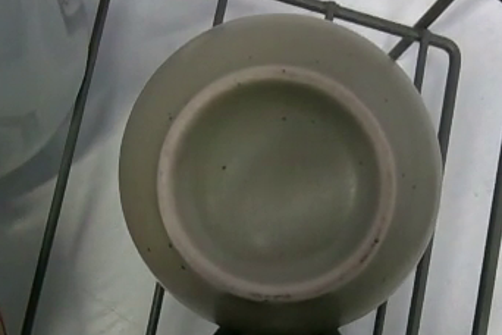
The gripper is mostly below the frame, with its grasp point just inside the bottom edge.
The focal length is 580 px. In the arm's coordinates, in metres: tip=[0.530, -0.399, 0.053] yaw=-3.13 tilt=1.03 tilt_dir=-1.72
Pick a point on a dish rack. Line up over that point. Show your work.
Dish rack: at (417, 35)
Going straight down, the gripper lands at: (264, 321)
Gap right in the image ≈ 0.044 m
Gap up in the image ≈ 0.088 m
Image right, in the arm's axes = (cos(yaw), sin(yaw)) = (cos(-3.13), sin(-3.13)) = (-1.000, -0.012)
Image up, in the arm's axes = (-sin(yaw), cos(yaw)) = (0.012, -1.000)
Move = gap right × image right + gap up × image up = 0.044 × (-1.000, -0.012) + 0.088 × (0.012, -1.000) = (-0.043, -0.089) m
New position = tip + move = (0.530, -0.399) + (-0.043, -0.089) = (0.487, -0.488) m
Distance to move = √((-0.043)² + (-0.089)²) = 0.099 m
Lined up before the move (within 0.02 m)? 0.099 ≥ 0.02, so no
